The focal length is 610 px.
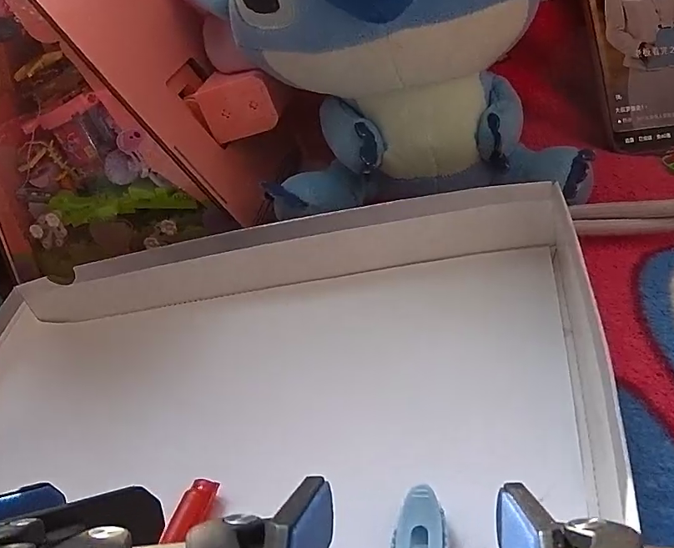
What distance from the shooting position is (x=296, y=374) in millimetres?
253

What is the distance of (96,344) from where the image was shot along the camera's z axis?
1.036 feet

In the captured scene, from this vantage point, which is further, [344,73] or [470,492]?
[344,73]

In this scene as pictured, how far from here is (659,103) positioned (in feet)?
1.012

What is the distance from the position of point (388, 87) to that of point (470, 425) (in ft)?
0.508

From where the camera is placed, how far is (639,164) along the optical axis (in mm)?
303

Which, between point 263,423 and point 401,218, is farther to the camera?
point 401,218

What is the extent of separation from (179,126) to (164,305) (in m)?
0.094

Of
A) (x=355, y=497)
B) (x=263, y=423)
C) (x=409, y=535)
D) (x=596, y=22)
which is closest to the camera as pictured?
(x=409, y=535)

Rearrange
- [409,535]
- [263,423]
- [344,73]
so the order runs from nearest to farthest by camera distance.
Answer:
[409,535] → [263,423] → [344,73]

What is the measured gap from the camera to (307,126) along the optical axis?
0.326 meters

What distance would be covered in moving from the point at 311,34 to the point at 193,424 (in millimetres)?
171

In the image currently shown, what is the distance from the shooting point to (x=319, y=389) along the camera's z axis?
0.243 meters

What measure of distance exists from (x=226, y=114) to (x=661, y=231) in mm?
225

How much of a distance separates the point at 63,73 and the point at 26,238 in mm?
113

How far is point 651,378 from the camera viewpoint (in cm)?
19.8

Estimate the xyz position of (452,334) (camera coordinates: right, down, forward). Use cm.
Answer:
(4.6, 2.4, 24.3)

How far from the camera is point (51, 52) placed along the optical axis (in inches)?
11.78

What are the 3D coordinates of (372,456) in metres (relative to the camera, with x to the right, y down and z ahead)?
(0.012, 0.063, 0.211)

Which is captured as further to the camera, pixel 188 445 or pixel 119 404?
pixel 119 404

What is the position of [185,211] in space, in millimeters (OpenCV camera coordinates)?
(-83, -35, 332)

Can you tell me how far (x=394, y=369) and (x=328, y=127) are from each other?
0.437 ft

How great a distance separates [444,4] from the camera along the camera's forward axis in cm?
23.9
